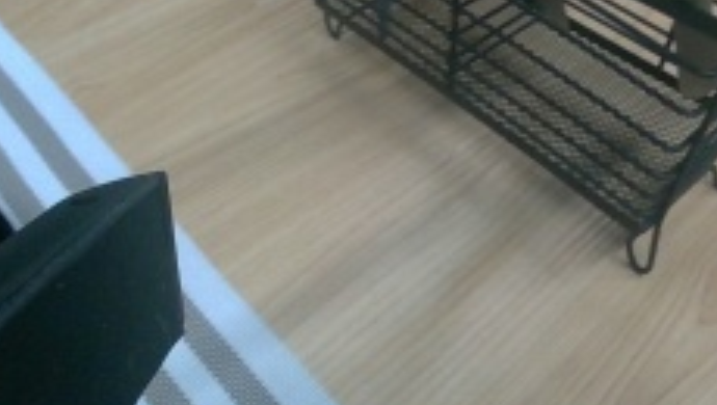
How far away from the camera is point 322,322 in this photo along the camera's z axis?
0.270 meters

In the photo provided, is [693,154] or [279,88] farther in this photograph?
[279,88]

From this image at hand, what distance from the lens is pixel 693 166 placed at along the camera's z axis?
0.241 meters

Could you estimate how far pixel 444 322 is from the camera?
265mm

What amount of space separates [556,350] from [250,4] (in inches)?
10.01

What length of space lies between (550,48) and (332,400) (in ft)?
0.703

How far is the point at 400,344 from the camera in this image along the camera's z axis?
262 mm

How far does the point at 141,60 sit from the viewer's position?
1.198ft

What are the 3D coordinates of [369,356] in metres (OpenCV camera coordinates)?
(0.005, 0.058, 0.260)

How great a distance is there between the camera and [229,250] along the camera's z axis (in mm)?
292

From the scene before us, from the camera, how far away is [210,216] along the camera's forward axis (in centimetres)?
30.3

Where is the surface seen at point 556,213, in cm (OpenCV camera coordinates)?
(8.7, 0.5, 29.0)

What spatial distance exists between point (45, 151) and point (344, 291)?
0.530ft

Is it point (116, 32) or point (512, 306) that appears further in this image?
point (116, 32)

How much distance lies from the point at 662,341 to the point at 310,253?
146 mm

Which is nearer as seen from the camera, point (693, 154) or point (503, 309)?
point (693, 154)

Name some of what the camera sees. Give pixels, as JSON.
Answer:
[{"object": "basket", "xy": [559, 4]}]

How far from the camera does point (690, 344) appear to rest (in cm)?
25.0
